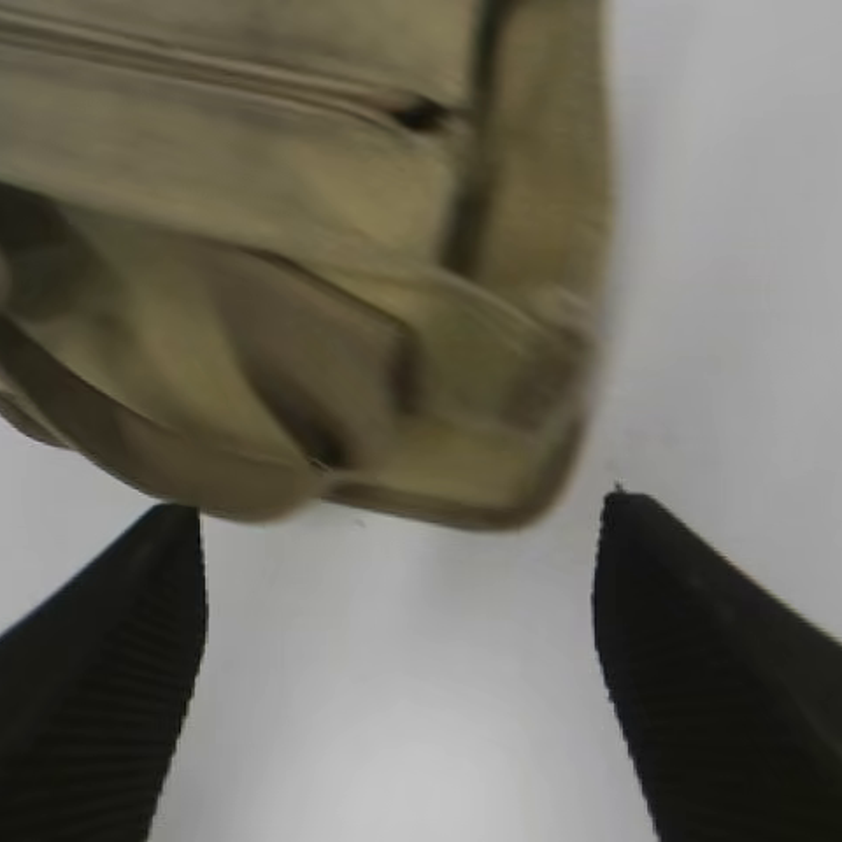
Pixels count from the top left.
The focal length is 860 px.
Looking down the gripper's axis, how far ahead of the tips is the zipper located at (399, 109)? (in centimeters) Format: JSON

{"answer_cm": 12.0}

